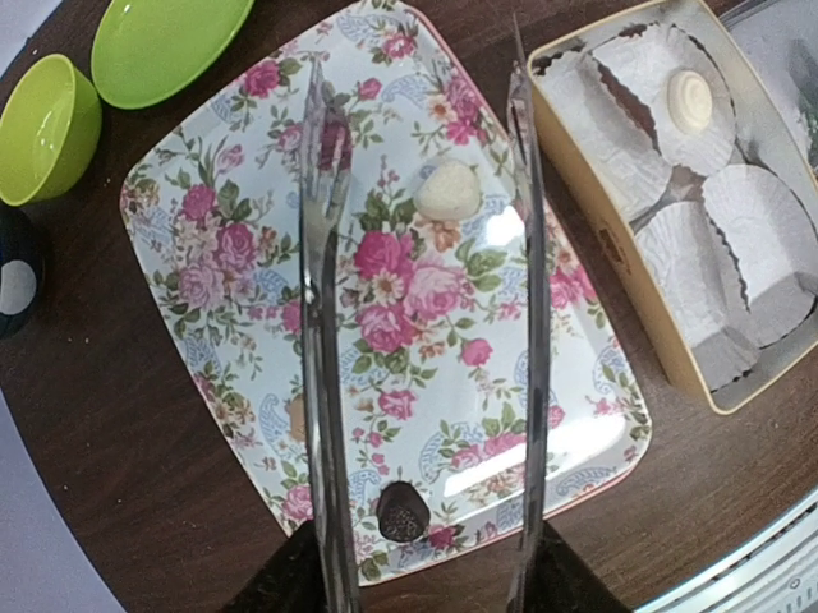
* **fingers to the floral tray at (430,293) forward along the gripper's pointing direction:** 14 cm
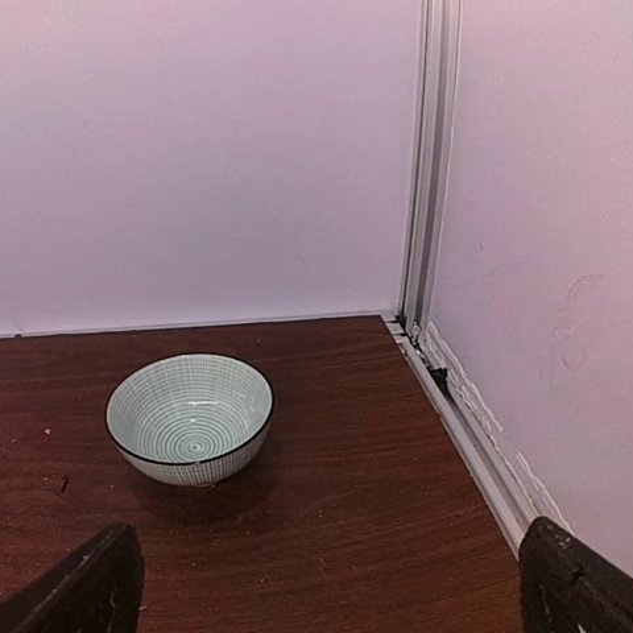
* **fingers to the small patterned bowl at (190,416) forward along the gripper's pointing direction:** 19 cm
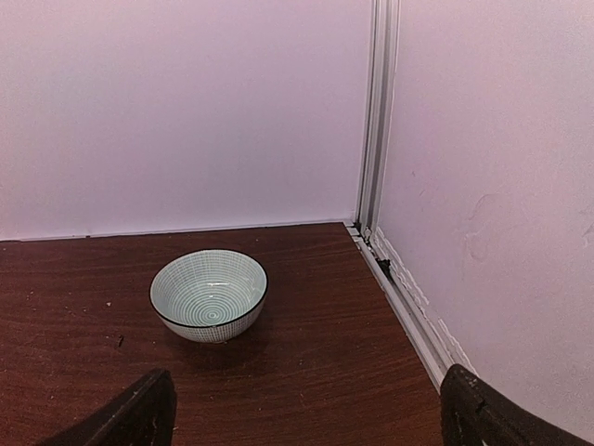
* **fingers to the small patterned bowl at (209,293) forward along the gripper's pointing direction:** 19 cm
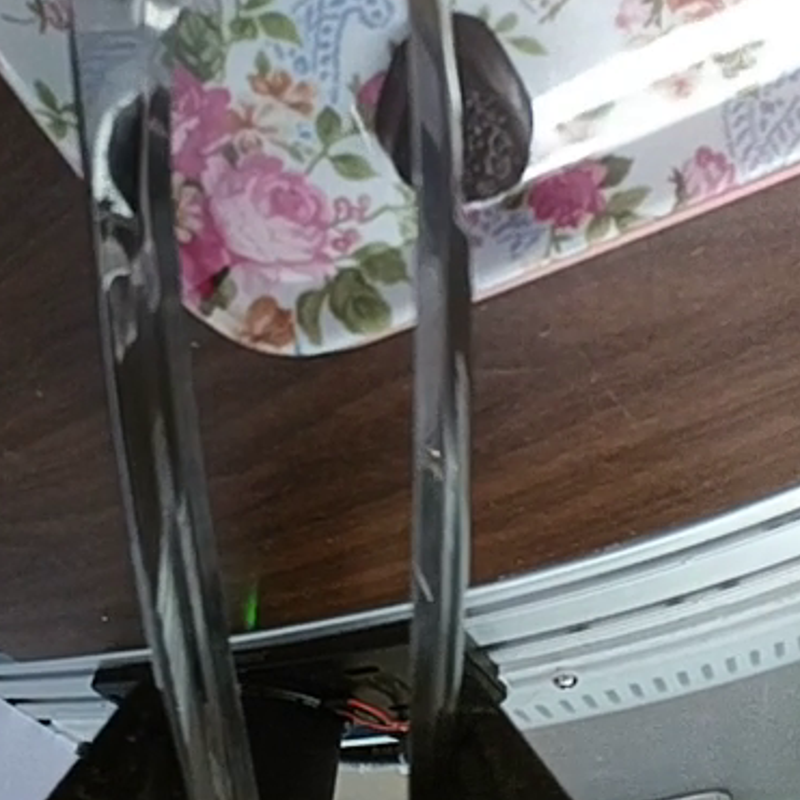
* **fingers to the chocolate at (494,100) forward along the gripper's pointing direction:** 6 cm
